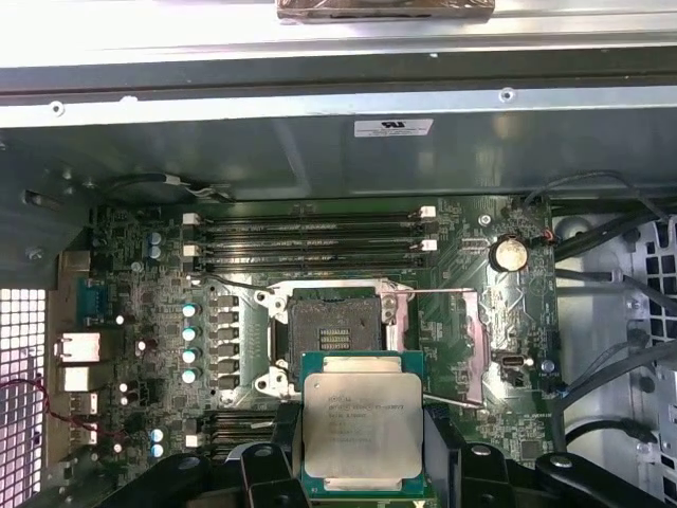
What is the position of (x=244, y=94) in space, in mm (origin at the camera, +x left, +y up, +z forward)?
(28, 50, 128)

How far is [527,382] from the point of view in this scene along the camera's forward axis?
0.264 meters

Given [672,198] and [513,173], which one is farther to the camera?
[672,198]

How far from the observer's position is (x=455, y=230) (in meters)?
0.272

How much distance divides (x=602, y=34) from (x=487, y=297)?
219 mm

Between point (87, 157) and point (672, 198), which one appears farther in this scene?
point (672, 198)

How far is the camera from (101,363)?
25.4 cm

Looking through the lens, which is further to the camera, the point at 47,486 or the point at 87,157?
the point at 47,486

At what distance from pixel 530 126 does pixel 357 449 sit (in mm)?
137

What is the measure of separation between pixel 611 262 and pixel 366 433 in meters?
0.231

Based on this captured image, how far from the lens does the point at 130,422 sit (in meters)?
0.260

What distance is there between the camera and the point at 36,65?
129 mm

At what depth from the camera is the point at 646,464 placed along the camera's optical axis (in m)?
0.271

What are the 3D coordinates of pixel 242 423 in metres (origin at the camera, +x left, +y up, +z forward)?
(0.059, -0.104, 0.263)

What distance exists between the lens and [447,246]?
0.272m

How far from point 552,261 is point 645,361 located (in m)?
0.084

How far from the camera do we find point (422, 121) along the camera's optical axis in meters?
0.159

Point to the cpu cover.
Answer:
(477,366)
